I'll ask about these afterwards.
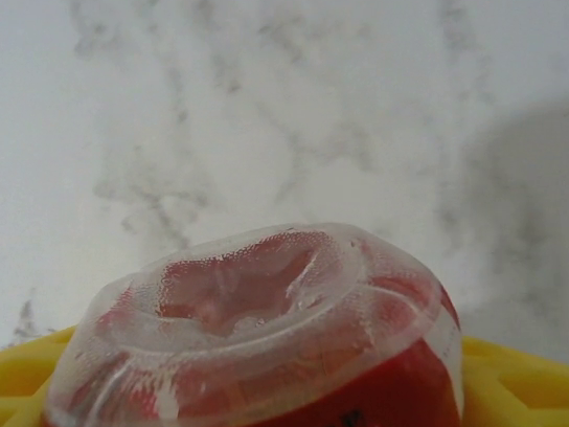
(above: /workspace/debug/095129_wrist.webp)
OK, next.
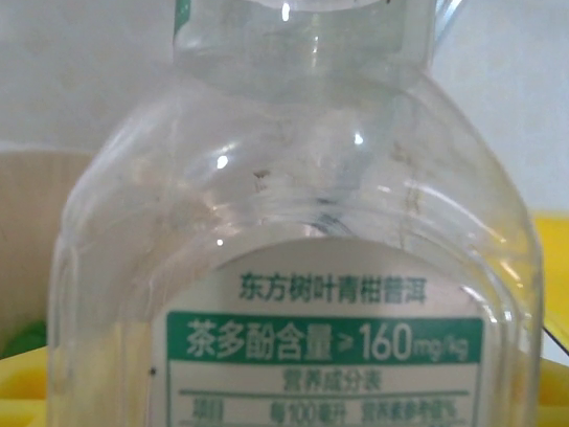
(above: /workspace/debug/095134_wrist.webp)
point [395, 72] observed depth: 0.481 m
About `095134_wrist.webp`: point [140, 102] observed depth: 0.489 m
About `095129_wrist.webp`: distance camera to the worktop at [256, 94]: 0.162 m
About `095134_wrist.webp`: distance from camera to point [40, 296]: 0.362 m
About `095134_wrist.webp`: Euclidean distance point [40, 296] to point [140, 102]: 0.250 m
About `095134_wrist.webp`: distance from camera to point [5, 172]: 0.272 m
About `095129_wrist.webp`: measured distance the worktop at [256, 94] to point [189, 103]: 0.027 m
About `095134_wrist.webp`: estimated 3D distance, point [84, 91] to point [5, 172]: 0.206 m
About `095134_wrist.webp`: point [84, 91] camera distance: 0.446 m
